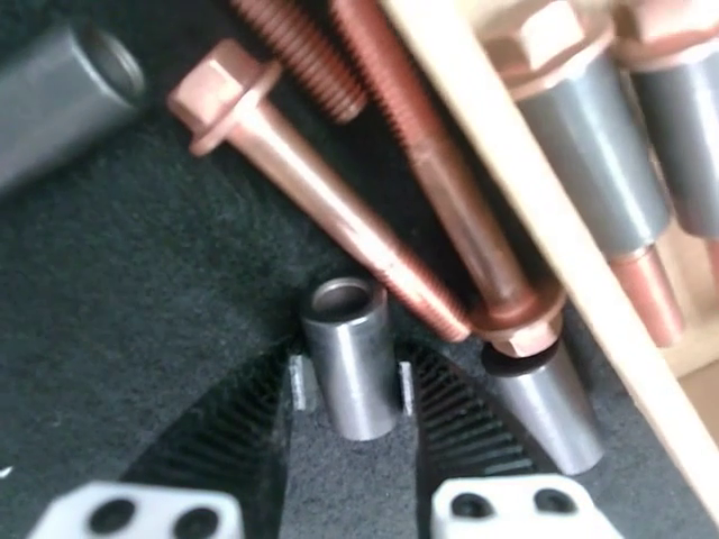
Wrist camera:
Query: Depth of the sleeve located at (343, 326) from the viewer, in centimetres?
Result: Around 10.8 cm.
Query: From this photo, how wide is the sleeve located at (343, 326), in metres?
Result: Around 0.019 m.
